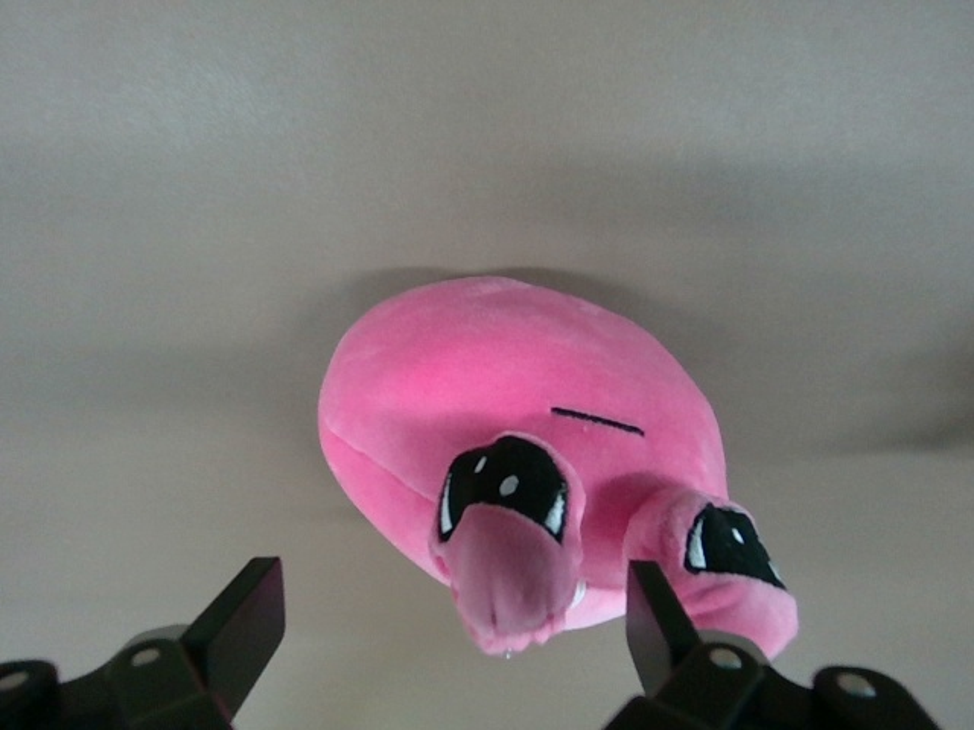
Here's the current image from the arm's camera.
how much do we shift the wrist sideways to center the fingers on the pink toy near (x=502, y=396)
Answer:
1.4cm right.
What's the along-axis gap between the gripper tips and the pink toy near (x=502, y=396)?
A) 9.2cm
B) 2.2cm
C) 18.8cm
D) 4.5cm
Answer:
D) 4.5cm
